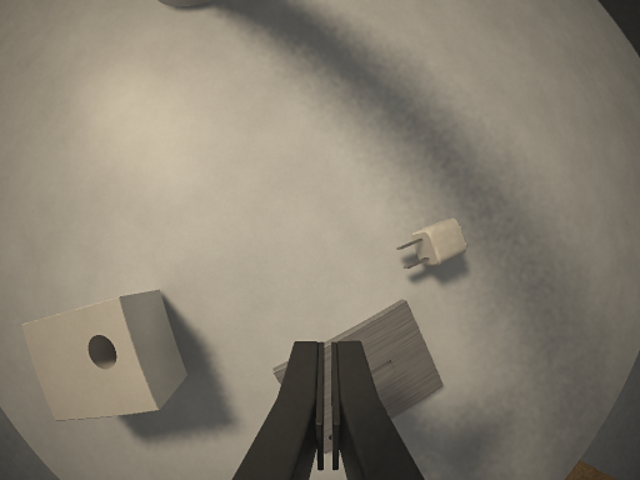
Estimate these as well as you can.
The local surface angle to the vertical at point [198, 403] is 90°.
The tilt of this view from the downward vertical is 10°.
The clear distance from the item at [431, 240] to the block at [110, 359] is 15.0 cm.
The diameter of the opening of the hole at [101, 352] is 1.8 cm.
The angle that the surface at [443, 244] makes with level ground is 1°.
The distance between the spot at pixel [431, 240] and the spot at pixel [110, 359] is 19.4 cm.
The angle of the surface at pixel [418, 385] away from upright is 90°.
